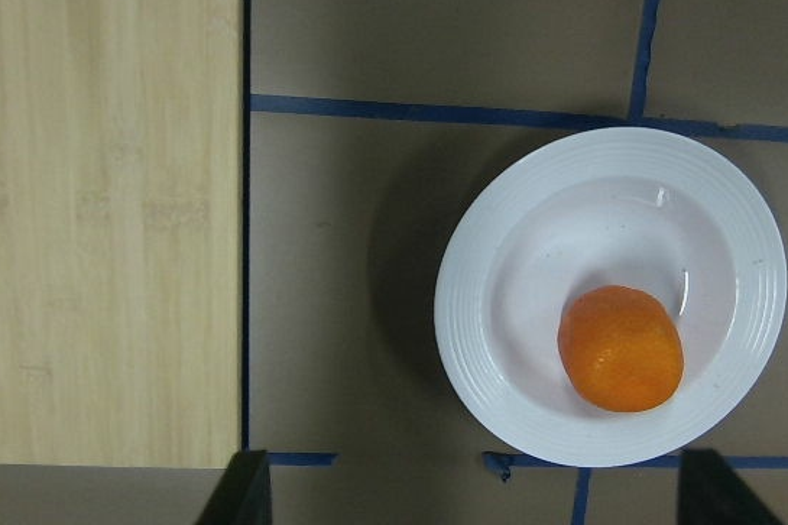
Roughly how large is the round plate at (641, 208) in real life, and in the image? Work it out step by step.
Physical size ≈ 23.2 cm
Edges: (435, 297), (785, 297)
Size in pixels = 785 - 435 = 350 px
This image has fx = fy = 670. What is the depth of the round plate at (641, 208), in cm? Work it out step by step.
Distance = focal length * physical size / size in pixels = 670 * 23.2 / 350 = 44.4 cm
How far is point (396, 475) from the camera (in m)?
0.48
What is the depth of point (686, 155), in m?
0.41
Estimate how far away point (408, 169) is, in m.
0.43
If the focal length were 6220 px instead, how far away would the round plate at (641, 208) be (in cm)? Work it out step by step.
Distance = focal length * physical size / size in pixels = 6220 * 23.2 / 350 = 412.3 cm
